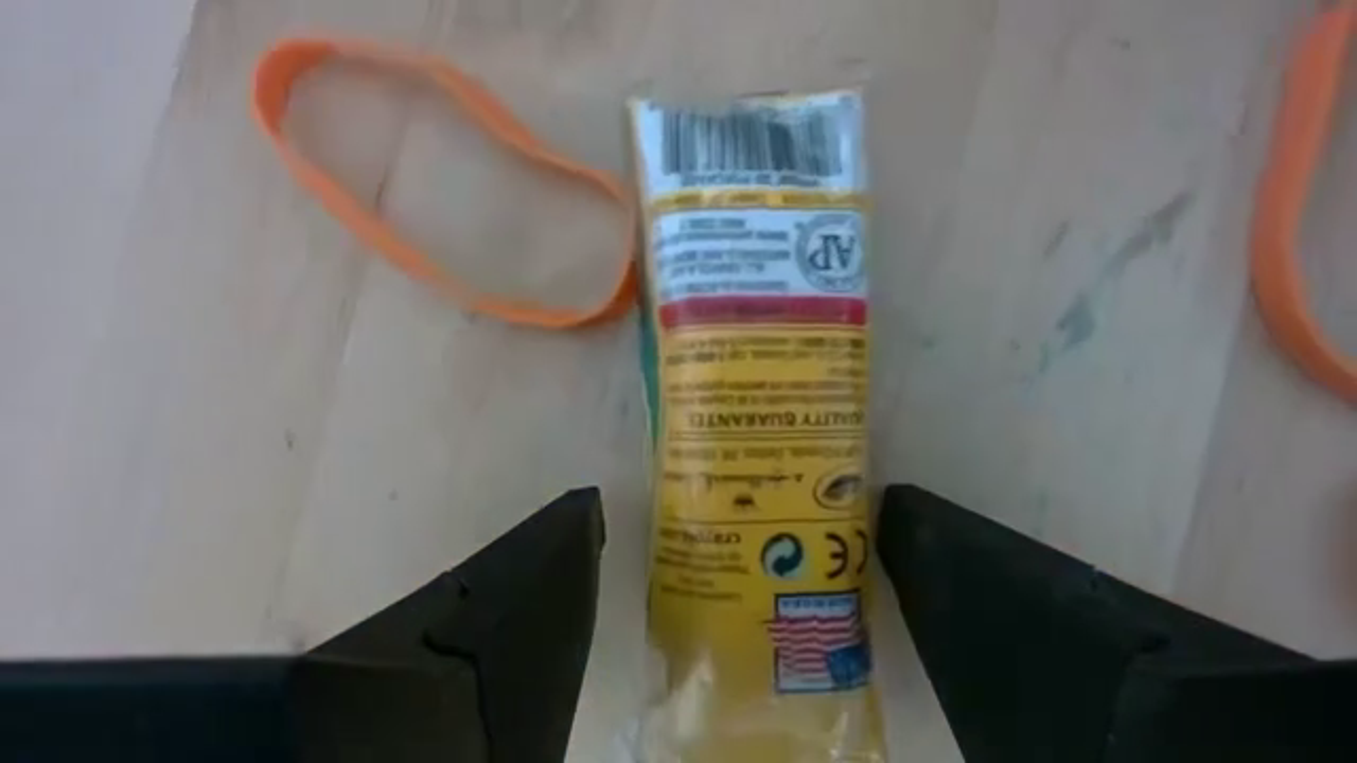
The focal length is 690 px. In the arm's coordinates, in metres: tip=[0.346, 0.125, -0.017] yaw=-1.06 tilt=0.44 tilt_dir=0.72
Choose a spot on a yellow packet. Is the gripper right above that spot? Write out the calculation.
Yellow packet: at (755, 424)
Spot straight below the gripper: (747, 507)
Error right in the image ≈ 0.001 m
Error up in the image ≈ 0.012 m
Image right, in the arm's axes = (cos(yaw), sin(yaw)) = (cos(-1.06), sin(-1.06)) = (0.489, -0.872)
Image up, in the arm's axes = (-sin(yaw), cos(yaw)) = (0.872, 0.489)
Move = error right * image right + error up * image up = 0.001 * (0.489, -0.872) + 0.012 * (0.872, 0.489) = (0.011, 0.005) m
New position = tip + move = (0.346, 0.125) + (0.011, 0.005) = (0.357, 0.130) m
Length of the move = sqrt(0.011^2 + 0.005^2) = 0.012 m
Lined up (within 0.02 m)? 0.012 < 0.02, so yes
